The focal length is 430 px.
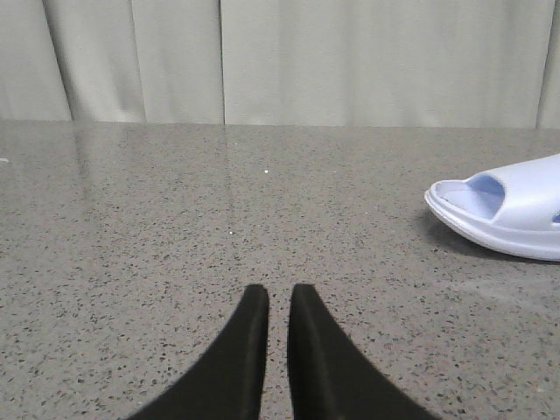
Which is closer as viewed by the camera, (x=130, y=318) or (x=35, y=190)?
(x=130, y=318)

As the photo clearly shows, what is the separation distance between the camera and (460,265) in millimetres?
291

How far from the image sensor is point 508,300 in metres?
0.26

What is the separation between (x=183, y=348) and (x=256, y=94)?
453 millimetres

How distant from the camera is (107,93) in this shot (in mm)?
640

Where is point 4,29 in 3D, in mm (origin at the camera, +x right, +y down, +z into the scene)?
(-388, -230, 611)

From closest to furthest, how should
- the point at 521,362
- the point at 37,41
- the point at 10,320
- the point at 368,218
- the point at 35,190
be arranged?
1. the point at 521,362
2. the point at 10,320
3. the point at 368,218
4. the point at 35,190
5. the point at 37,41

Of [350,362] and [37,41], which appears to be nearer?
[350,362]

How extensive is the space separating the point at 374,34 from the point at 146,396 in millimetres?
524

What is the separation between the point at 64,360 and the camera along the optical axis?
0.22 m

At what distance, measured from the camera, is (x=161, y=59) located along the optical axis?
0.61m

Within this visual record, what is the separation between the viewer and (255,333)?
86mm

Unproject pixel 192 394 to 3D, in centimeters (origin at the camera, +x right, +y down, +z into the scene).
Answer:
(-1.3, 3.0, 6.6)

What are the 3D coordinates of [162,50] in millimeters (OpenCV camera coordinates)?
(-165, -198, 605)

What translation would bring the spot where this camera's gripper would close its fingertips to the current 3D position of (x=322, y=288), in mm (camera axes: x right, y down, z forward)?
(26, 26, 152)

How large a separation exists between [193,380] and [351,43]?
577 millimetres

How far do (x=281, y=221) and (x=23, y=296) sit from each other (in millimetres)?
184

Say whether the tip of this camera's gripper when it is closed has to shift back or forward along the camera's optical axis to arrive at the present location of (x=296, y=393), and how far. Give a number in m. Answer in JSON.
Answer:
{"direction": "back", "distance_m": 0.021}

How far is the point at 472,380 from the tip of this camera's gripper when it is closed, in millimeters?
137

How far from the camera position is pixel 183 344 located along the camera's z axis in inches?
8.90

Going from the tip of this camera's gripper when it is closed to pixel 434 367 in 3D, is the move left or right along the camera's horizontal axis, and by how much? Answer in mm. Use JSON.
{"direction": "right", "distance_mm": 75}

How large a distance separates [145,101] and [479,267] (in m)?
0.51

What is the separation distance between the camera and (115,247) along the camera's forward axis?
0.32 metres

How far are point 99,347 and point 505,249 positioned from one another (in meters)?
0.26

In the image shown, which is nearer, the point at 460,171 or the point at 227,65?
the point at 460,171

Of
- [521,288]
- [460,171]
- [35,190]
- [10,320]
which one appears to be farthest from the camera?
[460,171]

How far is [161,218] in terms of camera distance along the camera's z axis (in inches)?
14.19
